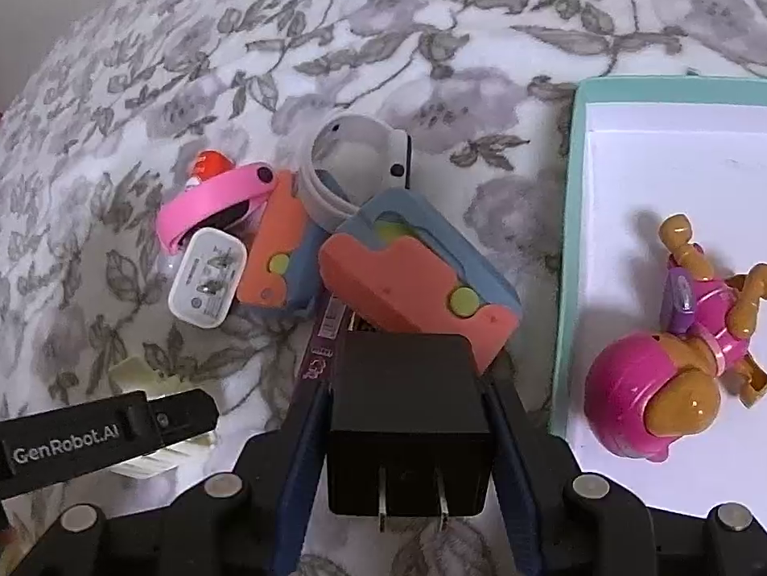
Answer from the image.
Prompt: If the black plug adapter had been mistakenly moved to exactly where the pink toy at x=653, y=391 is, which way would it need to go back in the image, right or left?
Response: Left

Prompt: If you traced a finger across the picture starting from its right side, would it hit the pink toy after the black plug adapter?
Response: No

